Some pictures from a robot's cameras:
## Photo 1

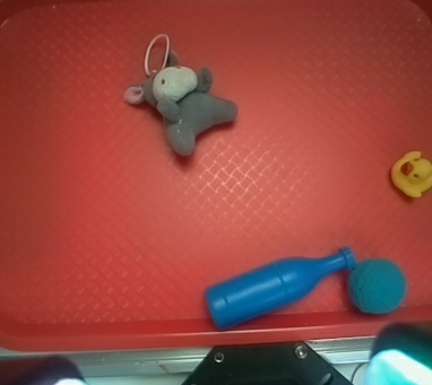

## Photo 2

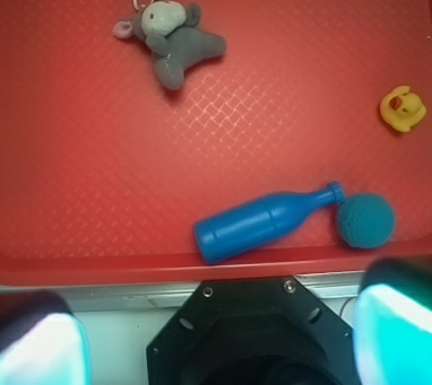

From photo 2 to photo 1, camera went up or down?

up

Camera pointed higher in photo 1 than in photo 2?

yes

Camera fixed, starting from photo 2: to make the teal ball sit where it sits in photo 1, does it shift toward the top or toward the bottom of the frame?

toward the bottom

